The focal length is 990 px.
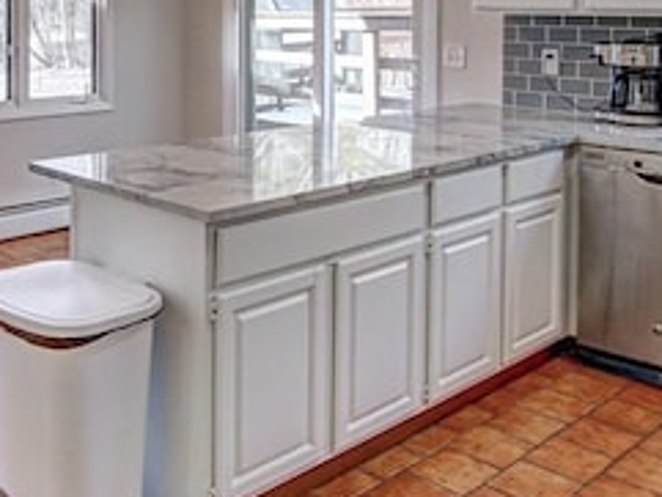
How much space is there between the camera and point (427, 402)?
3.43 metres

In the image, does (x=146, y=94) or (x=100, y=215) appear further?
(x=146, y=94)

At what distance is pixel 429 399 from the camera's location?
3.44m

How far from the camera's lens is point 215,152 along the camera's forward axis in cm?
322

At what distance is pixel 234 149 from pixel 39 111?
2.96 metres

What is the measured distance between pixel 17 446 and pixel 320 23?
391cm

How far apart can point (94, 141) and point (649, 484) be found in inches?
157

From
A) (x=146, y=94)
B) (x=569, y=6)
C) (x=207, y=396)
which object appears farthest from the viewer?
(x=146, y=94)

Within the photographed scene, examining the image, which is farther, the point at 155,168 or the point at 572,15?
the point at 572,15

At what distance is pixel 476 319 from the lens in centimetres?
361

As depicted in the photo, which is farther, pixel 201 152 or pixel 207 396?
pixel 201 152

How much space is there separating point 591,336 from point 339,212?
174cm

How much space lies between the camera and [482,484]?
10.5 ft

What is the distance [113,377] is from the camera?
8.05 feet

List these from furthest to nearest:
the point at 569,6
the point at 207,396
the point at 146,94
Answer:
the point at 146,94, the point at 569,6, the point at 207,396

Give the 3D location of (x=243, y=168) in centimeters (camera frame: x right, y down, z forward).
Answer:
(-27, -24, 297)

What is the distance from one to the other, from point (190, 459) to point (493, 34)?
10.3 feet

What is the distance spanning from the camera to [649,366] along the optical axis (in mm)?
4112

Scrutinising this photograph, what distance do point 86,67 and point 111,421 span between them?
410 centimetres

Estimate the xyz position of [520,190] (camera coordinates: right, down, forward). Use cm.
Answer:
(66, -22, 376)

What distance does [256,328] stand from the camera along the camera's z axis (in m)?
2.67

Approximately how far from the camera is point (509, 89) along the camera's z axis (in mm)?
5044

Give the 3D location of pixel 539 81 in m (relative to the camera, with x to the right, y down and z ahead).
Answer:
(0.96, -0.81, 4.93)
